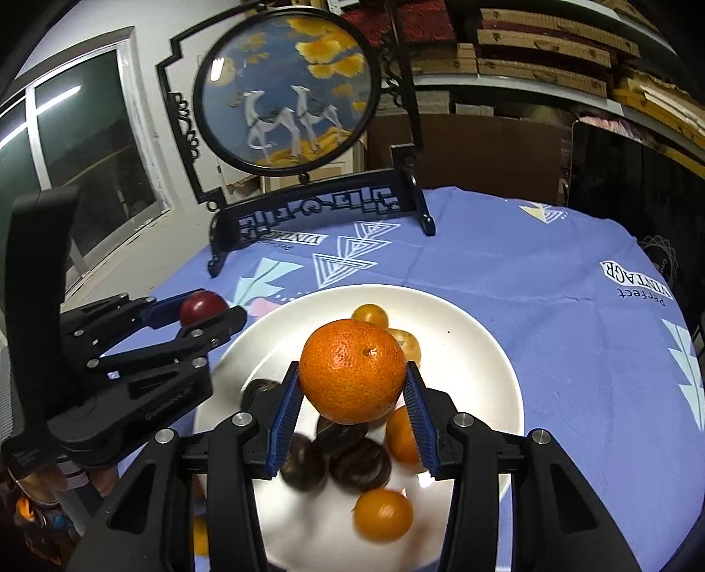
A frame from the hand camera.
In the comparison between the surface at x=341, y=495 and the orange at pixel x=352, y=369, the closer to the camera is the orange at pixel x=352, y=369.
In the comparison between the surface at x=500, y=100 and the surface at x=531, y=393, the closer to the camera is the surface at x=531, y=393.
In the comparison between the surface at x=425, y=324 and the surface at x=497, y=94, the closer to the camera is the surface at x=425, y=324.
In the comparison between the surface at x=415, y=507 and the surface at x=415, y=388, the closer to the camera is the surface at x=415, y=388.
